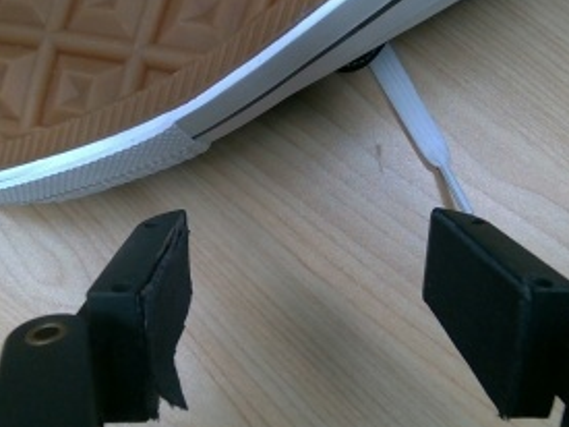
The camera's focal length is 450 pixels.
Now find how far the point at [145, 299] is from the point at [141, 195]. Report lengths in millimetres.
Around 91mm.
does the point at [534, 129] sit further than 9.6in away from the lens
No.
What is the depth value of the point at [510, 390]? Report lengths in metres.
The point at [510, 390] sits about 0.074m away.
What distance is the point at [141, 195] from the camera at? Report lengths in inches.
I'd estimate 6.0in.
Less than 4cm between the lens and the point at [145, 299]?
No.
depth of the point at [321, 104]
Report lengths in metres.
Estimated at 0.161m.
